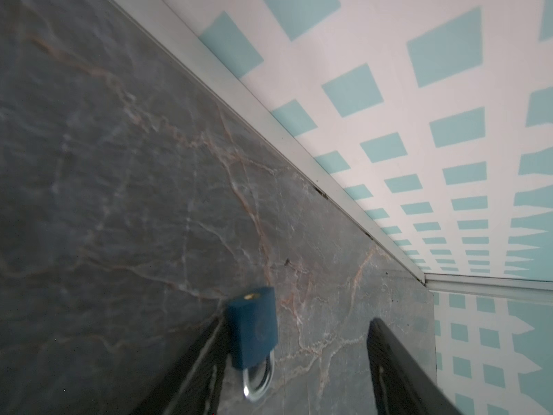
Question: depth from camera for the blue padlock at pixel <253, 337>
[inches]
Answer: I'd estimate 4.1 inches.

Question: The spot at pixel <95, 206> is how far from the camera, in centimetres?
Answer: 7.5 centimetres, roughly.

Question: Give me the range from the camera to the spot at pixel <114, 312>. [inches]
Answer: Depth: 3.0 inches.

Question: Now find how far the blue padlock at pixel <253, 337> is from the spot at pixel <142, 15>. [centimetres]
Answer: About 13.6 centimetres.

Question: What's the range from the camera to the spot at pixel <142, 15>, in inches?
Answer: Maybe 3.9 inches.

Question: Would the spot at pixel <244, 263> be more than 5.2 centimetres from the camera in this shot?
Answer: yes

